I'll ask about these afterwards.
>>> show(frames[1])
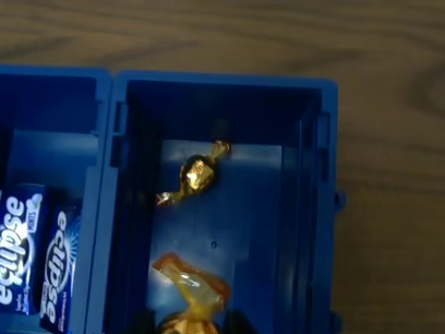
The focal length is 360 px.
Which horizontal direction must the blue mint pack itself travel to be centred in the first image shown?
right
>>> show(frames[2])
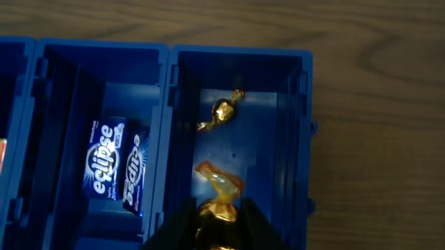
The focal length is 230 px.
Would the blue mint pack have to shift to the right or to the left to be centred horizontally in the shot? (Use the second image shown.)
right
